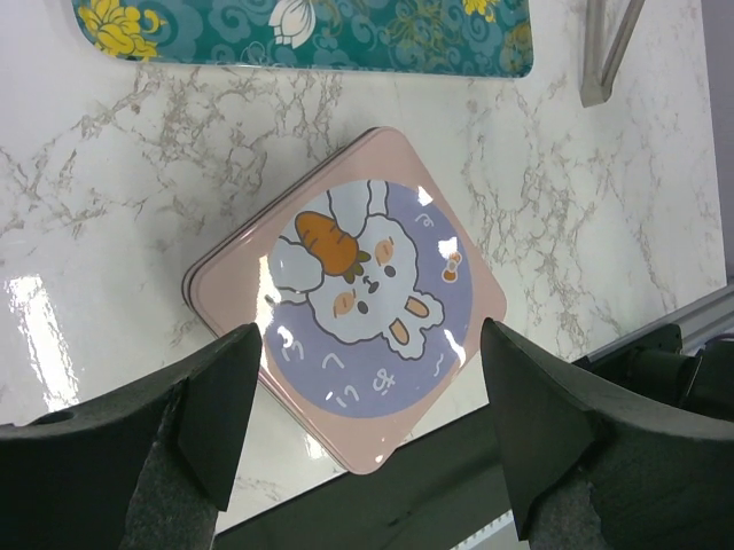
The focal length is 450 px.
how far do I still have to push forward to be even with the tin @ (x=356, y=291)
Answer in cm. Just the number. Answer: 10.2
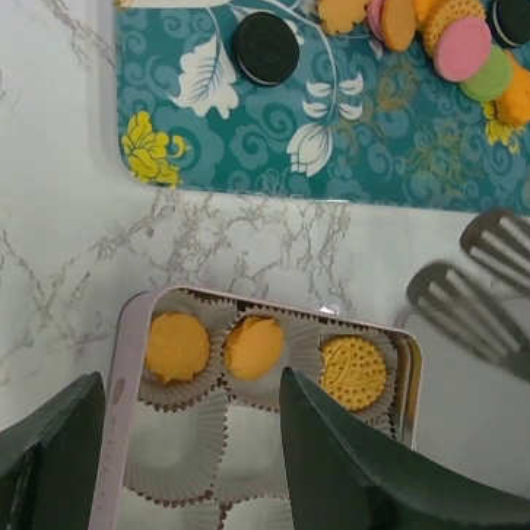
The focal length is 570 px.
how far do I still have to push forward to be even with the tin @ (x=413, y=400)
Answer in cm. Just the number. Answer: 10.4
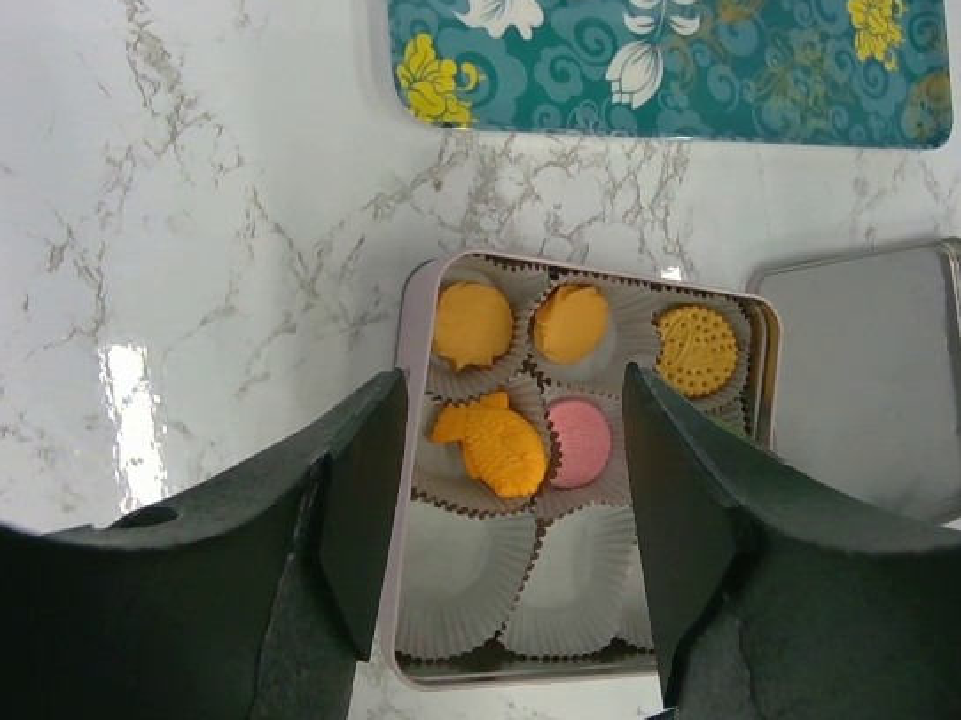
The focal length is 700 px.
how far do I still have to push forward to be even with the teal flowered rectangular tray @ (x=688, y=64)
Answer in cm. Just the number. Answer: 27.5
